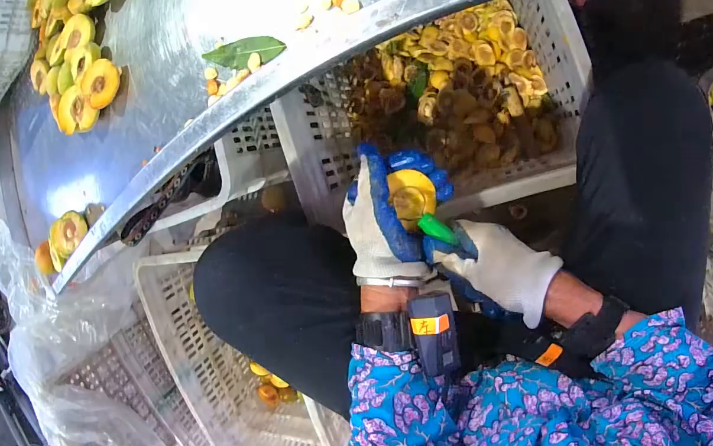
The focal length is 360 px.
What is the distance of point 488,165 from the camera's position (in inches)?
20.10

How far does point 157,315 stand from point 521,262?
0.690 m

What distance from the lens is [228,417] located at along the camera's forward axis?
2.551 ft

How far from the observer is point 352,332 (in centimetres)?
32.0

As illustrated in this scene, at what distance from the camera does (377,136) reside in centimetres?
59.7

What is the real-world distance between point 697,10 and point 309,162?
0.761m

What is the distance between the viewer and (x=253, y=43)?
0.278 meters

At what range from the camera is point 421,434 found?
0.871 ft

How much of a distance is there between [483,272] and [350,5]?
23.6 cm

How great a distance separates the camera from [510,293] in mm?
263

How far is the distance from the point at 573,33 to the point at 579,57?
28mm

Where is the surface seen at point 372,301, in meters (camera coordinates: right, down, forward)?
(0.013, 0.069, 0.318)

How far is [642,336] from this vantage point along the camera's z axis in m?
0.205

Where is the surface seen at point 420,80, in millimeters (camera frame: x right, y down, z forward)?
(93, -228, 543)

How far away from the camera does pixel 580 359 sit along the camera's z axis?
9.94 inches

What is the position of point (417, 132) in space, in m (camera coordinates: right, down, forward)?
(0.090, -0.142, 0.552)

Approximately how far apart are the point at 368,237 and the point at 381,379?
0.123 metres

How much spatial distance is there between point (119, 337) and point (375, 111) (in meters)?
0.827
